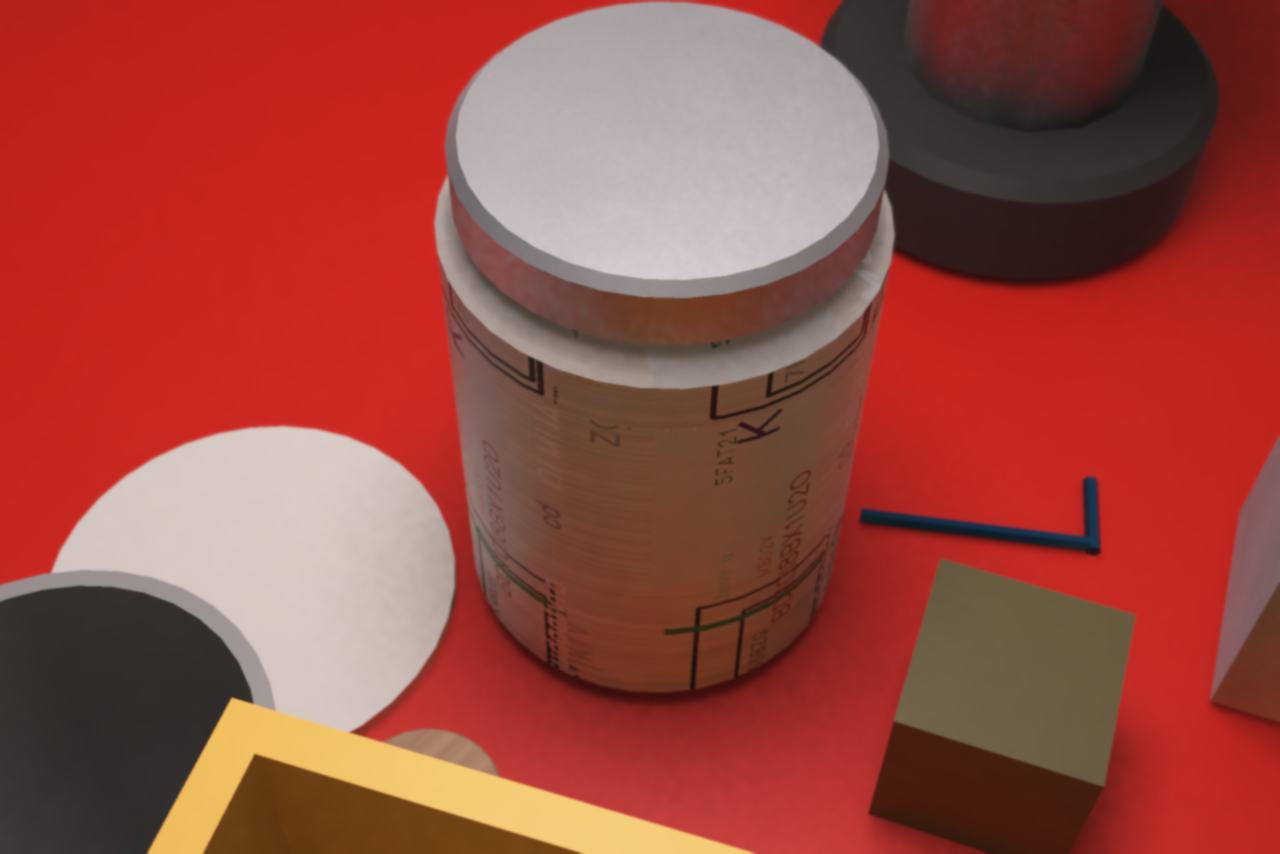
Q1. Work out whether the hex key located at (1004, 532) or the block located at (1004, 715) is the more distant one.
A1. The hex key

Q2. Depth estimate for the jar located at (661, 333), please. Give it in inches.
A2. Approx. 10.0 inches

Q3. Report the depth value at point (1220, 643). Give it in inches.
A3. Approx. 13.8 inches

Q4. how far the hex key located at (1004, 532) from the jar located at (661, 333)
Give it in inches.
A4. Approx. 5.7 inches

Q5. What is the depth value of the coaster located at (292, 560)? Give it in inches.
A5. Approx. 14.2 inches

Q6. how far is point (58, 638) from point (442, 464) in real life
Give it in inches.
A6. Approx. 5.2 inches

